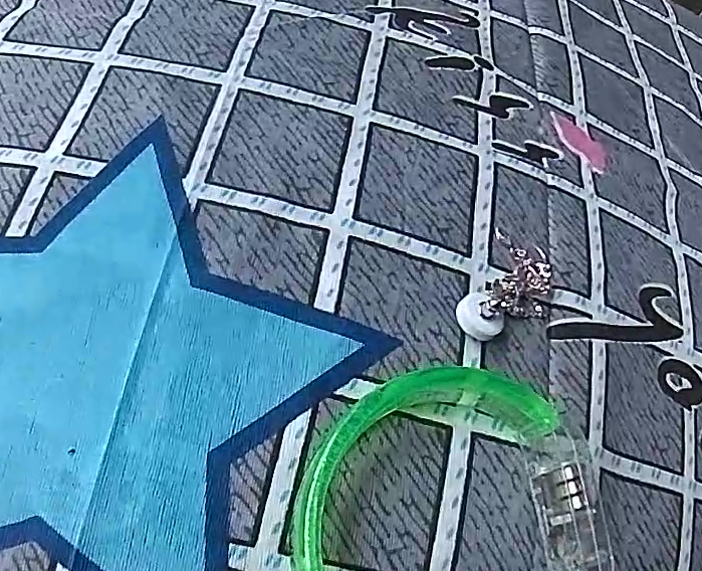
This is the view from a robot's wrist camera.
measured depth of the surface at x=687, y=196: 21.9 centimeters
the surface at x=487, y=331 depth from viewpoint: 15.3 centimeters
estimated depth of the surface at x=242, y=434: 13.1 centimeters
the surface at x=109, y=325 z distance from camera: 13.4 centimeters
the surface at x=328, y=277 camera distance: 15.4 centimeters
farther of the surface at x=148, y=31 and the surface at x=28, y=495: the surface at x=148, y=31
3D dist the surface at x=148, y=31 to the surface at x=487, y=331: 13.7 centimeters
est. distance the surface at x=687, y=196 to the surface at x=109, y=325: 21.2 centimeters
